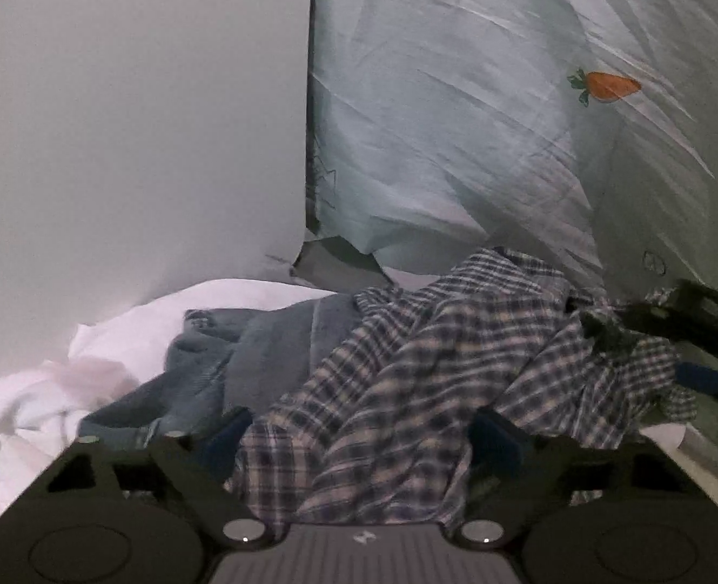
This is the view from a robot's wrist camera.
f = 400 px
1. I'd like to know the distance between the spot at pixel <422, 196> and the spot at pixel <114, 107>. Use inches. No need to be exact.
11 in
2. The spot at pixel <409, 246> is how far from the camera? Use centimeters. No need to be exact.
42 cm
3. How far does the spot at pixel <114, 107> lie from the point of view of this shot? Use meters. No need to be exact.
0.21 m
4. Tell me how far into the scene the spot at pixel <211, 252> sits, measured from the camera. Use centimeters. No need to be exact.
33 cm
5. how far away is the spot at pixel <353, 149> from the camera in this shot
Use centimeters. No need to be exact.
39 cm
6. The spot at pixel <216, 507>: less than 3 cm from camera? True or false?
false
